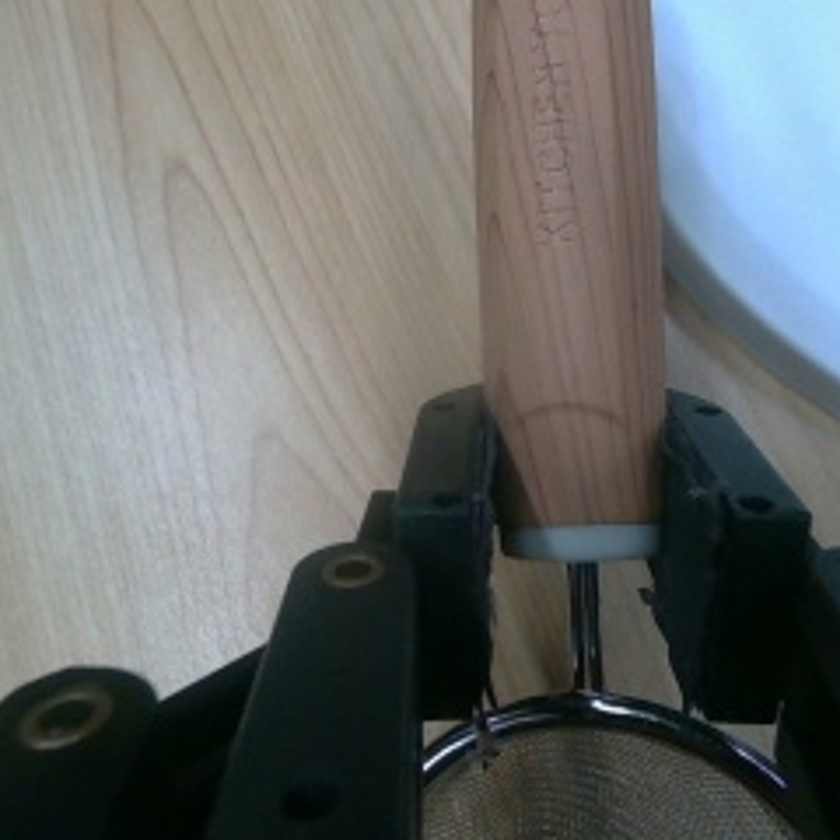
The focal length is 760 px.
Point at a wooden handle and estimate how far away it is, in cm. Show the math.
Pixel: (568, 264)
Edges: (481, 268), (660, 261)
Size in pixels = √((660 - 481)² + (268 - 261)²) = 179 px
Actual size ≈ 2.3 cm
Distance from the camera = focal length · actual size / size in pixels = 760 · 2.3 / 179 = 9.8 cm
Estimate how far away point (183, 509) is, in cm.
13.9
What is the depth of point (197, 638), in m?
0.13
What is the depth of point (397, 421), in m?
0.14
